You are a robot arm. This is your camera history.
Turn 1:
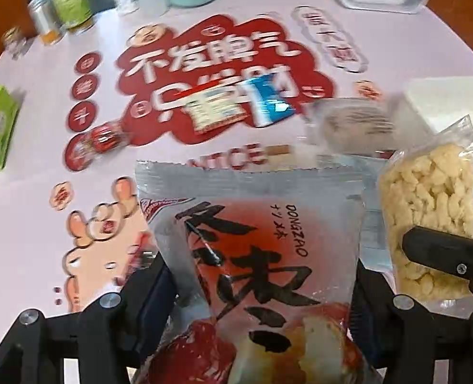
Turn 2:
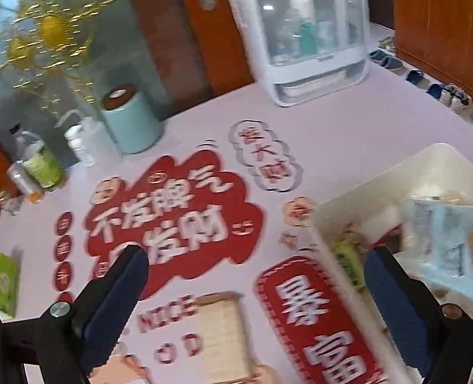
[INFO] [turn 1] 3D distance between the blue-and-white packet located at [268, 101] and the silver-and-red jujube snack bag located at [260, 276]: 13 inches
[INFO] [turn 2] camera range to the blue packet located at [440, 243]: 11 inches
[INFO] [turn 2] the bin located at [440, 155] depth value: 14 inches
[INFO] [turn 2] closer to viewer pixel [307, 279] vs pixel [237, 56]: pixel [307, 279]
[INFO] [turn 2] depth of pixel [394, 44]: 74 inches
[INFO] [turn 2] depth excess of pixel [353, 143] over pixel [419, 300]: 17 inches
